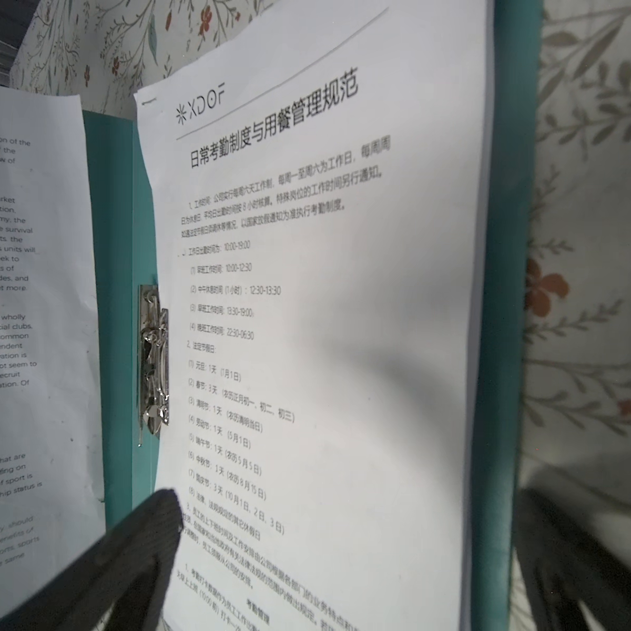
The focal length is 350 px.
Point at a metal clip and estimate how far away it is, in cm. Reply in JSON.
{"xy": [154, 360], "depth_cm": 22.1}
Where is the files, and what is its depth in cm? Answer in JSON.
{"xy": [326, 300], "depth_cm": 12.5}
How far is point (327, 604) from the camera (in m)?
0.129
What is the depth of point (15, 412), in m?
0.218
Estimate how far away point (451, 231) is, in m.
0.098
